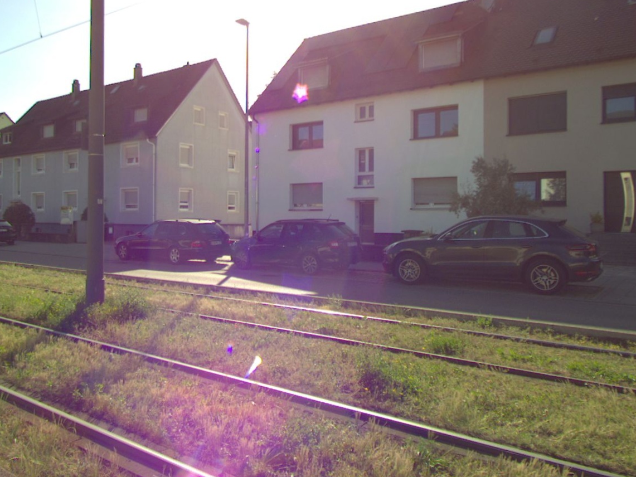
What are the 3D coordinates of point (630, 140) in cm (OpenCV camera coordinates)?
(1010, -315, 1956)

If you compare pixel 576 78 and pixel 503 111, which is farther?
pixel 503 111

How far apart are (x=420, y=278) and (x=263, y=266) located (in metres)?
5.27

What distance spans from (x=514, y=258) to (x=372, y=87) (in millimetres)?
14135

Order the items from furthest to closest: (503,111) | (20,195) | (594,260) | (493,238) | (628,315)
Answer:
(20,195)
(503,111)
(493,238)
(594,260)
(628,315)

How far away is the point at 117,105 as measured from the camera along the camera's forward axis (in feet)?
127

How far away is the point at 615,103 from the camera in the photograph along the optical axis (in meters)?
20.1

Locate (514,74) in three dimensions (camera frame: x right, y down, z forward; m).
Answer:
(7.12, -5.89, 21.26)

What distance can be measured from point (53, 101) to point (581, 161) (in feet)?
141

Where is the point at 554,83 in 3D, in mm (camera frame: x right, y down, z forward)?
(8262, -5353, 20681)

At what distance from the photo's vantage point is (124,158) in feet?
113

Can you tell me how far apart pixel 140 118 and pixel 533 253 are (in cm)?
2844

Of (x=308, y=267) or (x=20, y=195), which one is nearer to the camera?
(x=308, y=267)

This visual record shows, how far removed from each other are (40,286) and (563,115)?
59.6 ft

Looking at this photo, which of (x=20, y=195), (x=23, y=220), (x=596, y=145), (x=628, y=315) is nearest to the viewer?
(x=628, y=315)

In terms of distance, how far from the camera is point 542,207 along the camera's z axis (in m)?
17.8

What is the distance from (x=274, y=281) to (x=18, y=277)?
6139mm

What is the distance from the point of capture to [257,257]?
52.5 feet

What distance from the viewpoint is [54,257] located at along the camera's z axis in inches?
851

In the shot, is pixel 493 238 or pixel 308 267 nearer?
pixel 493 238

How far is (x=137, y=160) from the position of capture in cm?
3687

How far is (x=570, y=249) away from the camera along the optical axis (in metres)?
11.8

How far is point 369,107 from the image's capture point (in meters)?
25.1
